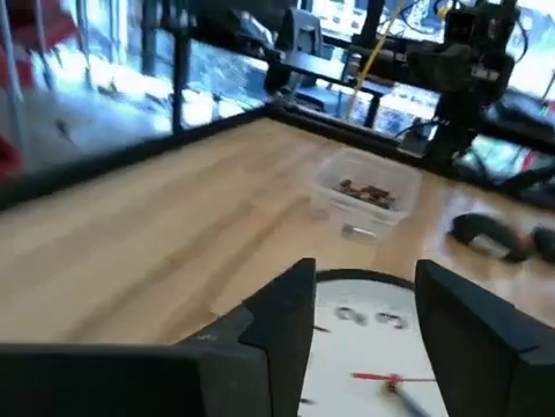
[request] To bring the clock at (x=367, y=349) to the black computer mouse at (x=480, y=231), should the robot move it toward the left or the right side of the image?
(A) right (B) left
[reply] A
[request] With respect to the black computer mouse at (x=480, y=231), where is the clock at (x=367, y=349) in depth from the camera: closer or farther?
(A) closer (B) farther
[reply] A
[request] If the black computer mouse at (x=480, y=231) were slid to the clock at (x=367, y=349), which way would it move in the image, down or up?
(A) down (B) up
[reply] A
